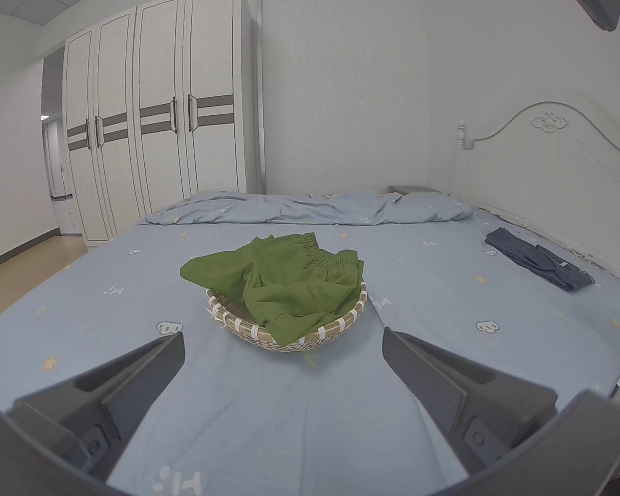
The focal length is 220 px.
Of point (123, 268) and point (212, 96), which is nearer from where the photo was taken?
point (123, 268)

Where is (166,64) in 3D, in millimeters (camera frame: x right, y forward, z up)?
(-906, 936, 1180)

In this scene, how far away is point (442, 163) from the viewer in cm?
162.6

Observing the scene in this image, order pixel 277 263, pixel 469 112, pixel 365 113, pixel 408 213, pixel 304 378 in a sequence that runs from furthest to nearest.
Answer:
pixel 365 113 → pixel 469 112 → pixel 408 213 → pixel 277 263 → pixel 304 378

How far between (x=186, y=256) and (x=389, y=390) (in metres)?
0.610

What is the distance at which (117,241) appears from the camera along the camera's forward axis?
26.16 inches

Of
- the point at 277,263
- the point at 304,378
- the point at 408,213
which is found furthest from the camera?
the point at 408,213

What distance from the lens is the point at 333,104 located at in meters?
1.618

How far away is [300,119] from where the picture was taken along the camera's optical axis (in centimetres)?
164.1

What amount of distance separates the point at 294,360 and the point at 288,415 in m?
0.087

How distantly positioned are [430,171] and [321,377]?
212.2cm

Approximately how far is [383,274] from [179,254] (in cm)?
59.1

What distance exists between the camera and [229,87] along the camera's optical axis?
1.074m

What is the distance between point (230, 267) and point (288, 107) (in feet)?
5.666

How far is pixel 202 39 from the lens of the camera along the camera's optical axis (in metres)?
0.907

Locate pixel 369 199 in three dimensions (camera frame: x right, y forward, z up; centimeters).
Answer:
(30.4, 107.5, 24.2)

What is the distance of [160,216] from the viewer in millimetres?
888

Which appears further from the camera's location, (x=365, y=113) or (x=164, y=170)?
(x=365, y=113)

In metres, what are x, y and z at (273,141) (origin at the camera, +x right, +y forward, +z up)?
(-0.298, 1.696, 0.895)

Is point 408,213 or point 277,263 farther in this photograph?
point 408,213

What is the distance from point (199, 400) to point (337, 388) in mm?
179

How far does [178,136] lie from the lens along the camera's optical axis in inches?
45.35

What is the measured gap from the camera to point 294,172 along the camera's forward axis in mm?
1826
